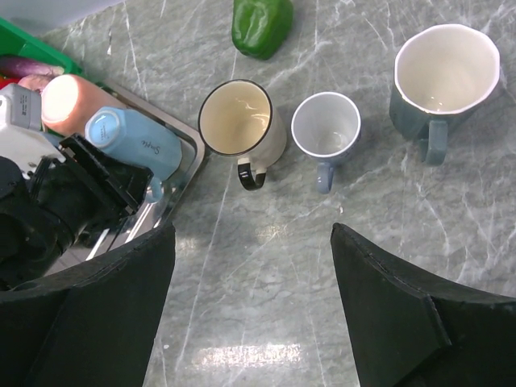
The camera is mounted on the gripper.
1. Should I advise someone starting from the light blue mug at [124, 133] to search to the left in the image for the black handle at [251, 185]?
no
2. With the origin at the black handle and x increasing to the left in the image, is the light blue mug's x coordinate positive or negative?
positive
